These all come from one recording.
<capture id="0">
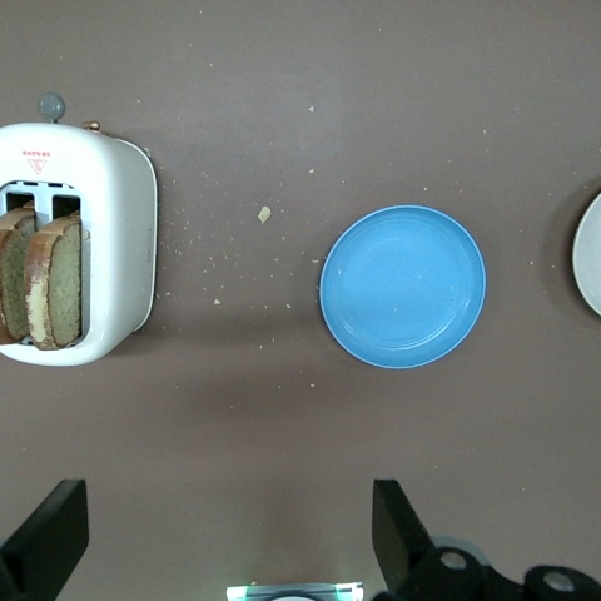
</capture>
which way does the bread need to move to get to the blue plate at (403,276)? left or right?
Right
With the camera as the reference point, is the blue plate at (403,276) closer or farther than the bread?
Farther
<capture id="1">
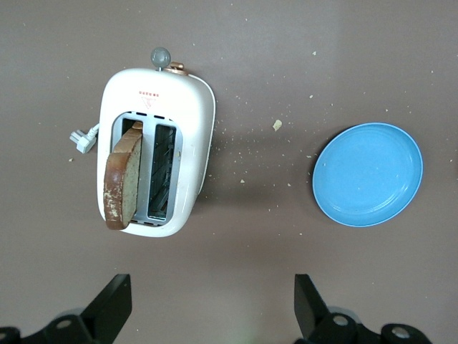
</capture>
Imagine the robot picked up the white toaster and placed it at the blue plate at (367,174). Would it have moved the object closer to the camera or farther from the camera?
Farther
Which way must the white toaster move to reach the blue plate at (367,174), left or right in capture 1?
Right
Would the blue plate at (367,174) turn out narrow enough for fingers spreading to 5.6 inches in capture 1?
No
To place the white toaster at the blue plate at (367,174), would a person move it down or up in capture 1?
Down
